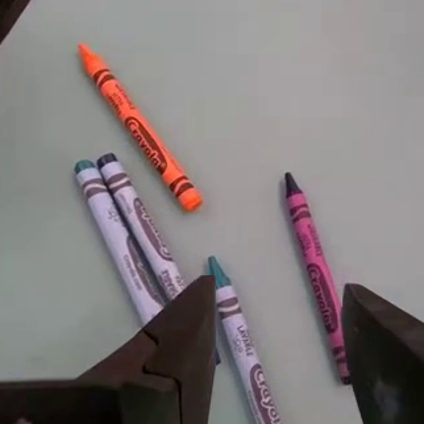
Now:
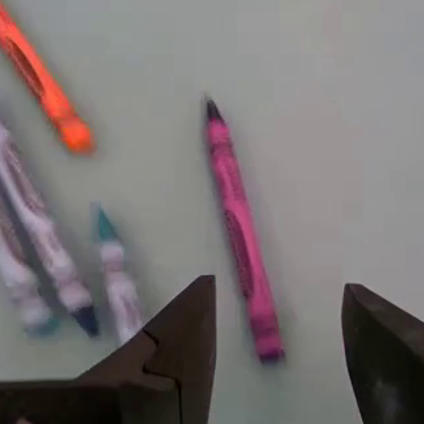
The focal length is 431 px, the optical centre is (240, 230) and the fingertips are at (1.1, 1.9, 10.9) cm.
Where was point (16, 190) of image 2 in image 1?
[148, 238]
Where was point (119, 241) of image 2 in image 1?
[231, 285]
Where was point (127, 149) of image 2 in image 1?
[227, 211]
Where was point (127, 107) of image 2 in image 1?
[224, 177]
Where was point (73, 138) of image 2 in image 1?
[187, 200]
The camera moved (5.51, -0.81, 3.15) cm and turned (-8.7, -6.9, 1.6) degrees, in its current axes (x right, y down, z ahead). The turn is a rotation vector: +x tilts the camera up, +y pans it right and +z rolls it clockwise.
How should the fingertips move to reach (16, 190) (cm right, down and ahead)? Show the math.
Same point in image 1: (148, 238)
Lens distortion: small
Without the rotation = (148, 238) rotated by (8.7, 6.9, -1.6) degrees = (200, 174)
Parallax in x = 200 - 16 = 184 px
Pixels from centre = 200 - 240 = -40 px
Depth = (focal length × move right - pixels from centre × move ahead) / parallax = (431 × 5.51 - (-40) × 3.15) / 184 = (2374.81 - (-126)) / 184 = 2500.81 / 184 = 13.6 cm
Right of the camera = (x - centre x) × depth / focal length = (16 - 240) × 13.6 / 431 = -7.1 cm
Down from the camera = (y - centre y) × depth / focal length = (190 - 230) × 13.6 / 431 = -1.3 cm
Offset = (right, down, depth) - fingertips = (-7.1, -1.3, 13.6) - (1.1, 1.9, 10.9) = (-8.2, -3.2, 2.7) cm
Between the fingers? no
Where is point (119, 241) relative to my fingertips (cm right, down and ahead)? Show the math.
Same point in image 1: (231, 285)
Lens distortion: small
Without the rotation = (231, 285) rotated by (8.7, 6.9, -1.6) degrees = (284, 219)
Parallax in x = 284 - 119 = 165 px
Pixels from centre = 284 - 240 = 44 px
Depth = (focal length × move right - pixels from centre × move ahead) / parallax = (431 × 5.51 - 44 × 3.15) / 165 = (2374.81 - 138.6) / 165 = 2236.21 / 165 = 13.6 cm
Right of the camera = (x - centre x) × depth / focal length = (119 - 240) × 13.6 / 431 = -3.8 cm
Down from the camera = (y - centre y) × depth / focal length = (241 - 230) × 13.6 / 431 = 0.3 cm
Offset = (right, down, depth) - fingertips = (-3.8, 0.3, 13.6) - (1.1, 1.9, 10.9) = (-4.9, -1.6, 2.7) cm
Between the fingers? no
